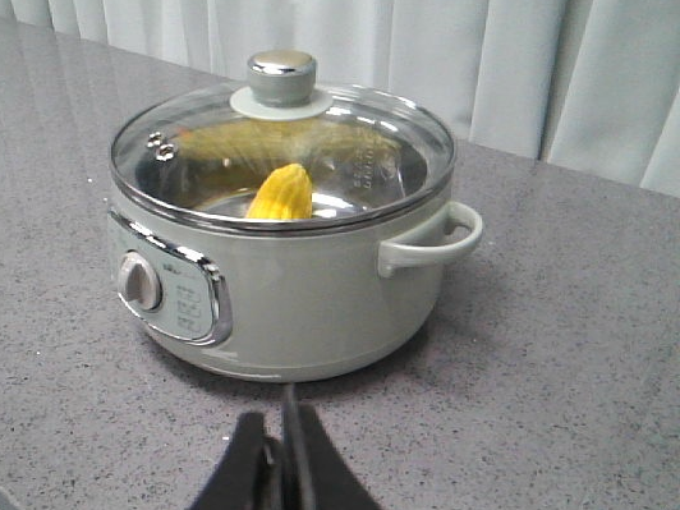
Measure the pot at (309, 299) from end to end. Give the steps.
Physical size: about 24.9 cm
Opposite edges: (126, 303), (453, 138)
Size in pixels = sqrt((453 - 126)^2 + (303 - 138)^2) = 366 px
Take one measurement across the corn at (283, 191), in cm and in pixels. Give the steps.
Physical size: about 4.0 cm
Opposite edges: (258, 191), (311, 191)
Size in pixels = 311 - 258 = 53 px
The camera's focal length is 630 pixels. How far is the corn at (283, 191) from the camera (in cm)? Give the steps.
Depth = focal length * physical size / size in pixels = 630 * 4.0 / 53 = 47.5 cm
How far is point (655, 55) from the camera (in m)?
0.61
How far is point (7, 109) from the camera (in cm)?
87.6
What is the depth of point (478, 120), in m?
0.74
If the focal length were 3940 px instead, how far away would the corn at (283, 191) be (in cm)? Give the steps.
Depth = focal length * physical size / size in pixels = 3940 * 4.0 / 53 = 297.4 cm
